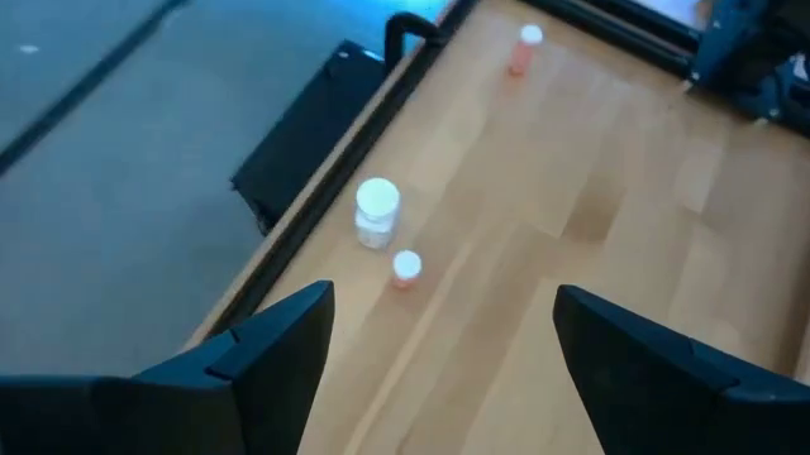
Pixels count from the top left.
Input: How far off is the small white-capped medicine bottle at (375, 214) from whoever took this picture in centimeters? Round it. Reply in plain English.
Output: The small white-capped medicine bottle at (375, 214) is at a depth of 37 cm.
Input: Sideways, where's the small white-capped medicine bottle at (375, 214) compared to the fingertips in centimeters? Round it. Reply in plain English.
Output: The left/right displacement of the small white-capped medicine bottle at (375, 214) relative to the tool tip is 4 cm to the left.
